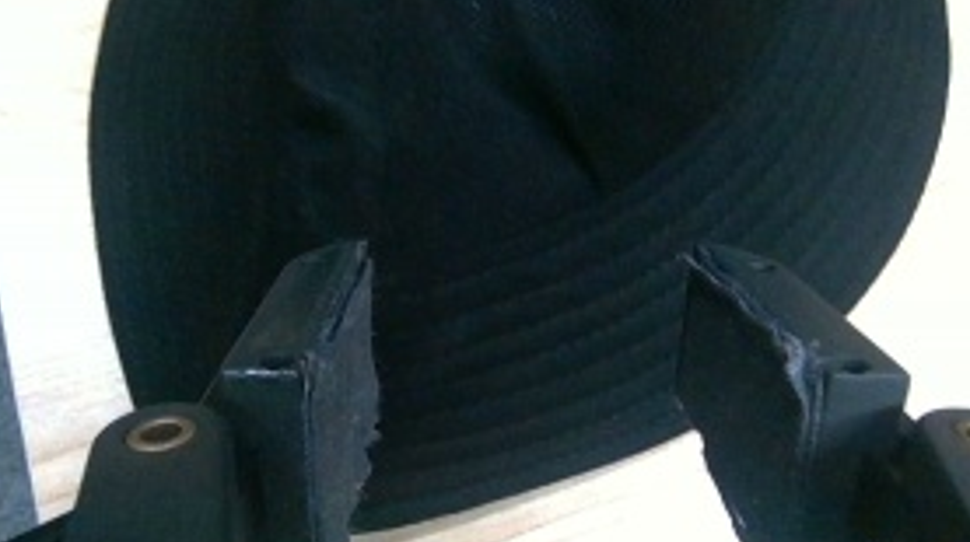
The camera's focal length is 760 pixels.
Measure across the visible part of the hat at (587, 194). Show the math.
Actual size ≈ 23.0 cm
Edges: (92, 194), (919, 194)
Size in the image = 919 − 92 = 827 px
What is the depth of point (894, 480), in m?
0.07
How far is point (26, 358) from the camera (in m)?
0.20
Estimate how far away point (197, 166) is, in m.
0.20
